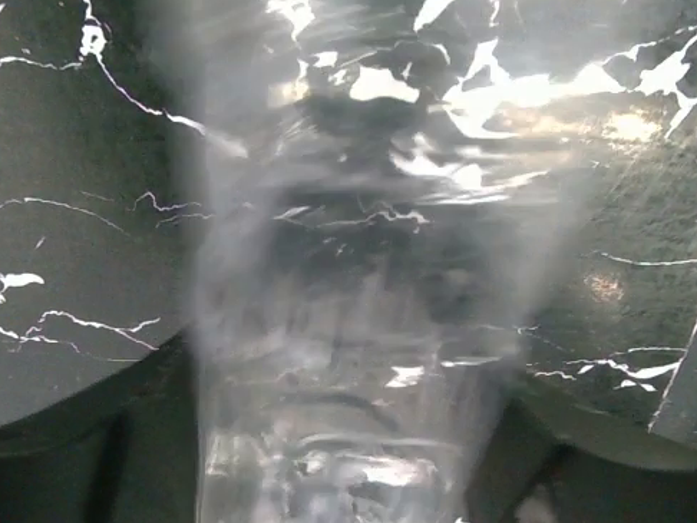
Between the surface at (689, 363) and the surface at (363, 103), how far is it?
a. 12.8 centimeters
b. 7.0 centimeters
a.
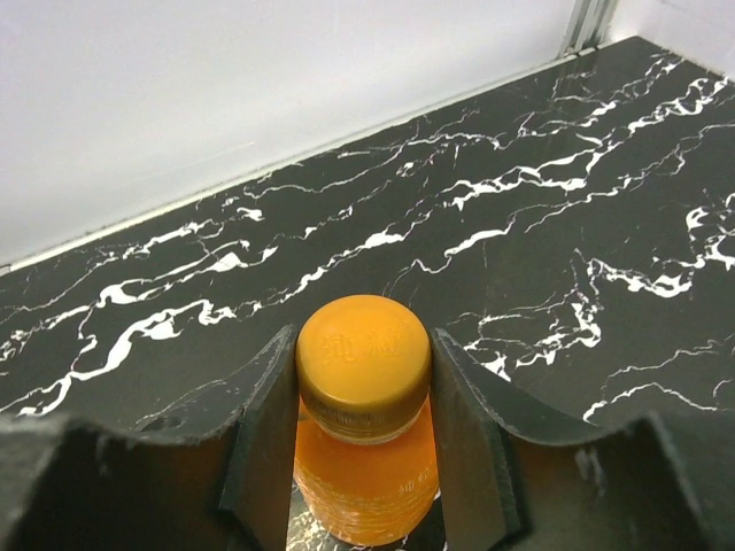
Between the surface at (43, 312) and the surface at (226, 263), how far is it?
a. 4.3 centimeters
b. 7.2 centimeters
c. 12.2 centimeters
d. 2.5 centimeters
c.
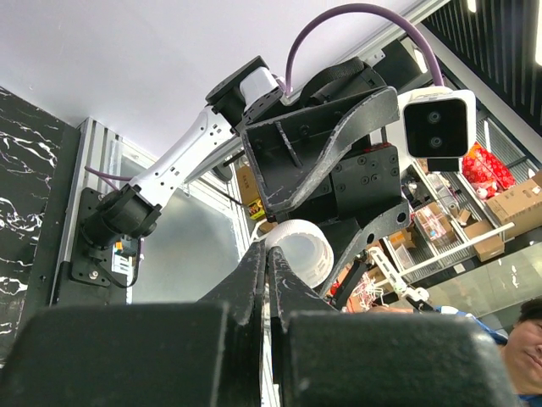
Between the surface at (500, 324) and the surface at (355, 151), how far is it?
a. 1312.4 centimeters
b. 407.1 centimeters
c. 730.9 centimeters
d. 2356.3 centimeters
b.
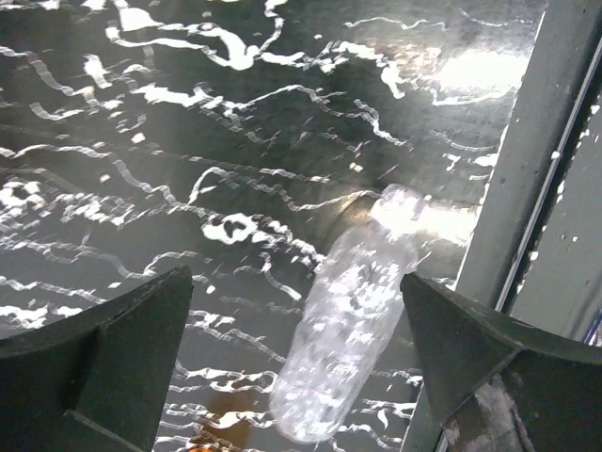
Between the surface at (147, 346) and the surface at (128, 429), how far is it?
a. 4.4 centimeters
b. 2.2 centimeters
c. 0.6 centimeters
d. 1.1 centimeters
b.
